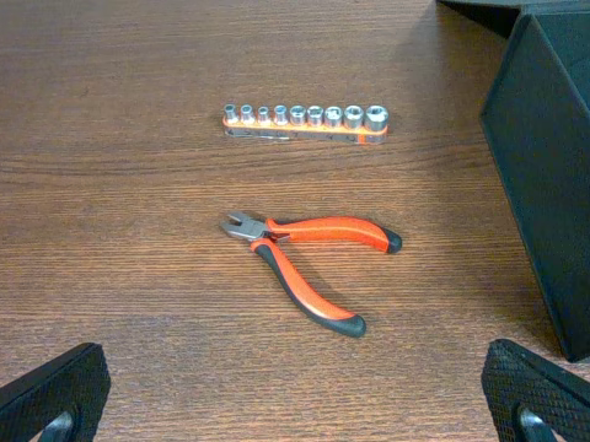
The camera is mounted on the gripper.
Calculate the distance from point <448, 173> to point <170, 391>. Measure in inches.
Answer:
8.6
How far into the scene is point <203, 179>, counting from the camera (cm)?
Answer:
28.5
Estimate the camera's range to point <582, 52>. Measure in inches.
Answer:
9.8
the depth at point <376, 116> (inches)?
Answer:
10.9
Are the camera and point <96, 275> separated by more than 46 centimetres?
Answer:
No.
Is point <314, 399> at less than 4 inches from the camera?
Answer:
No.
